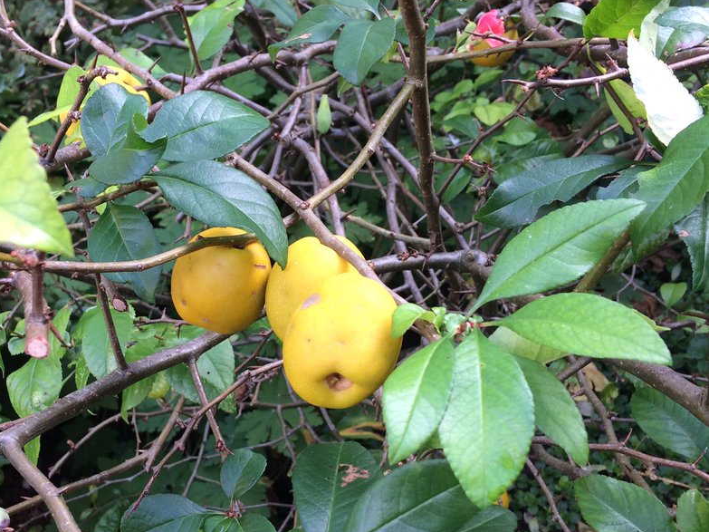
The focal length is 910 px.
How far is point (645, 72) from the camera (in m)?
0.35
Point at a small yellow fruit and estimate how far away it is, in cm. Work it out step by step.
Location: (340, 342)
Opposite edges: (314, 405), (368, 278)
Apparent size = √((368 − 314)² + (405 − 278)²) = 138 px
Physical size ≈ 4.7 cm
Depth = focal length × physical size / apparent size = 910 × 4.7 / 138 = 31.0 cm
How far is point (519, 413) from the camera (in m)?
0.25
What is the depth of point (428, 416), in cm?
25.6
